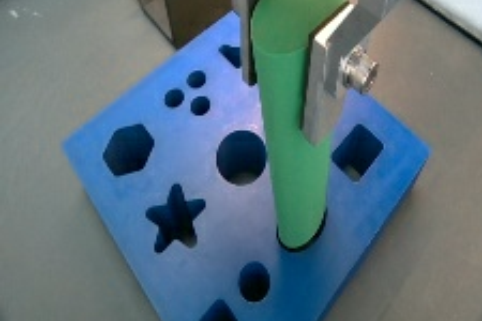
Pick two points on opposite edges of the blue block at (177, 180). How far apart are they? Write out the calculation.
True size ≈ 24.2 cm
Endpoints: (90, 120), (339, 291)
Size in the image = √((339 − 90)² + (291 − 120)²) = 302 px
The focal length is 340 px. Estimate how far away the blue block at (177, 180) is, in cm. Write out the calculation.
Distance from the camera = focal length × true size / size in the image = 340 × 24.2 / 302 = 27.2 cm
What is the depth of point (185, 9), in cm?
39.9
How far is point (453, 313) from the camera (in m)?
0.282
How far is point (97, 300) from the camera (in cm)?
28.3
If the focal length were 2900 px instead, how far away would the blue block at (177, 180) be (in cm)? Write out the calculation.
Distance from the camera = focal length × true size / size in the image = 2900 × 24.2 / 302 = 232.4 cm
